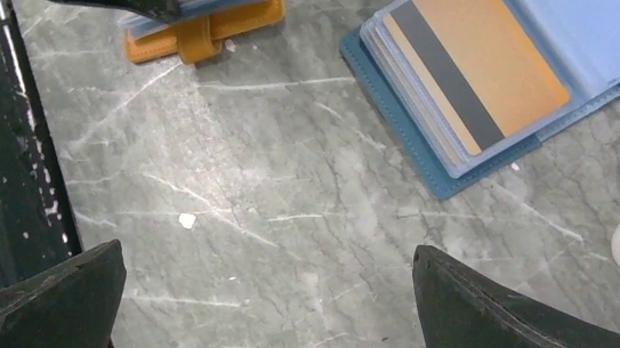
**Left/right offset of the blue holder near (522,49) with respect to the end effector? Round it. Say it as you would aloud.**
Twelve centimetres to the right.

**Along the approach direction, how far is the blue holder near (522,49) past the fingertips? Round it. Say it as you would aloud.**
Thirteen centimetres.

